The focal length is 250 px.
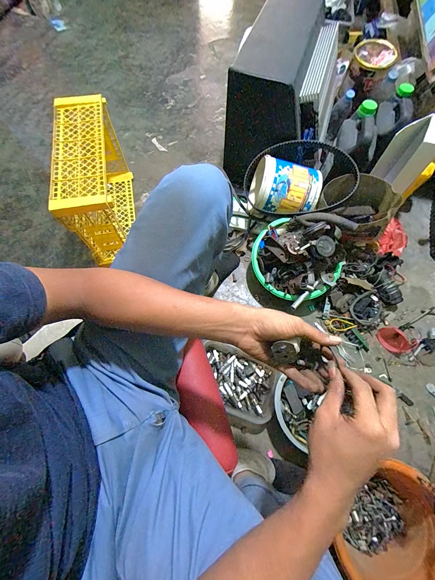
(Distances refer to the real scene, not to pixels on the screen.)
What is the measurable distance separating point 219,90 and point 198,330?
1.382 metres

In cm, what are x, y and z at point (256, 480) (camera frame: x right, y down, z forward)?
(8.6, 42.2, 54.7)

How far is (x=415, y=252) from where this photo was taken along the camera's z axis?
0.933m

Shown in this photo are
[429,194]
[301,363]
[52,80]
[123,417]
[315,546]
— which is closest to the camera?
[315,546]

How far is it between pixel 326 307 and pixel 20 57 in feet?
5.856

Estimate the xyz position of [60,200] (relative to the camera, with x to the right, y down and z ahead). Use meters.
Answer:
(-0.378, -0.217, 0.594)

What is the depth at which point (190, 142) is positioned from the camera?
1.126 metres

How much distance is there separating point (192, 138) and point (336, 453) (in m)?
1.252

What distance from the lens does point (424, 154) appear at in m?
0.718

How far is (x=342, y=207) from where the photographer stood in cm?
75.7

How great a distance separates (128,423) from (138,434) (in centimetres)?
2.3

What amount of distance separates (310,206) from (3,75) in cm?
158.0

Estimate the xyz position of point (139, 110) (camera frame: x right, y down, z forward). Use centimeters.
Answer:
(-37.2, -85.6, 117.2)

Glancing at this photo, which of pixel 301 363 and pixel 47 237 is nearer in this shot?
pixel 301 363

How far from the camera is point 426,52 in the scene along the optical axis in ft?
2.547

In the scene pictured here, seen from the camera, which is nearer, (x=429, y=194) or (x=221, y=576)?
(x=221, y=576)

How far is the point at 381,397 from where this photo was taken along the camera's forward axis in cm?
27.8

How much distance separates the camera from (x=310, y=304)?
855 millimetres

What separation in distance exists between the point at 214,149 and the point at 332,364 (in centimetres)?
112.4

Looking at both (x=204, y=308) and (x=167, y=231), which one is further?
(x=167, y=231)

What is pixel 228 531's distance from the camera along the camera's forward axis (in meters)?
0.341

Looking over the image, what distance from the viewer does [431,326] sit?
32.14 inches

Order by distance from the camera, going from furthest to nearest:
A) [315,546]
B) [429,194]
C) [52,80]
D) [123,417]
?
[52,80], [429,194], [123,417], [315,546]
